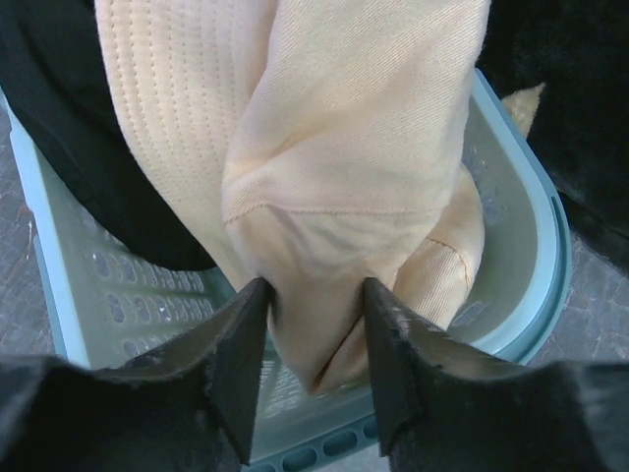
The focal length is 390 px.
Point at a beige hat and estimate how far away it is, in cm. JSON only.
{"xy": [296, 127], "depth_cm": 11.7}
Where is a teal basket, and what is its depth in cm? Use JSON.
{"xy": [116, 305], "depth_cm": 17.0}
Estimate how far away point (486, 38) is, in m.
0.28
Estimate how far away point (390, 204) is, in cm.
12.2
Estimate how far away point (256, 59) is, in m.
0.12
